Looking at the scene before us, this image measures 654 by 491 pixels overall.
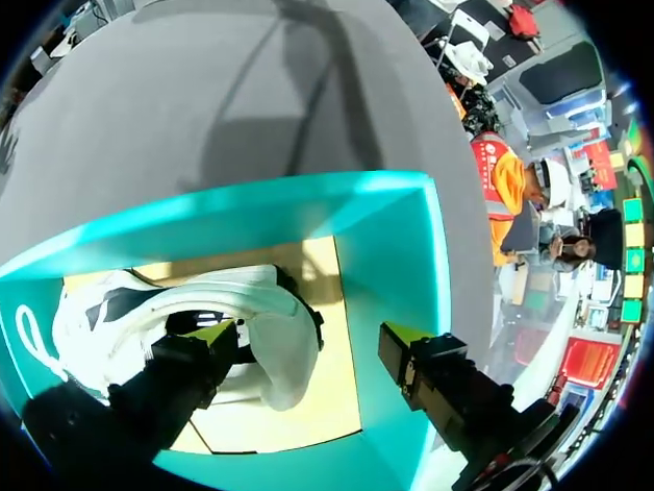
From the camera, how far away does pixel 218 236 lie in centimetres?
10.7

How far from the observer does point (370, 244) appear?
0.145 m

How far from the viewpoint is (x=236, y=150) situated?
19.5cm

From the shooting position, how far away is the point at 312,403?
0.674ft

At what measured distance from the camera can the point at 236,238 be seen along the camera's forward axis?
0.124m

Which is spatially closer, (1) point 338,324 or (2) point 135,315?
(2) point 135,315

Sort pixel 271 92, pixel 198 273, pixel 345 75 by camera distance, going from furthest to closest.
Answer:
1. pixel 345 75
2. pixel 271 92
3. pixel 198 273

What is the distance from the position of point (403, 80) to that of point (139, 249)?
38.7 centimetres

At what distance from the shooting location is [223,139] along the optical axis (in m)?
0.191

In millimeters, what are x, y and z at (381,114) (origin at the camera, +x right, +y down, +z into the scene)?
(72, -170, 244)

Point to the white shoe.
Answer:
[277,354]

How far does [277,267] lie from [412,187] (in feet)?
0.458

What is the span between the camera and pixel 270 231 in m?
0.129

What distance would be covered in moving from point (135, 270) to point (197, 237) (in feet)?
0.456

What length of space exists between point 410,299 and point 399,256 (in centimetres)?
2.4

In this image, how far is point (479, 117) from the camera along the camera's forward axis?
1.292 metres

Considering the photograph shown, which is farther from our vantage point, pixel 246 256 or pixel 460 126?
pixel 460 126

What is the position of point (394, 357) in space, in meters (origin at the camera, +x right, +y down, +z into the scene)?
(0.029, 0.048, 0.084)
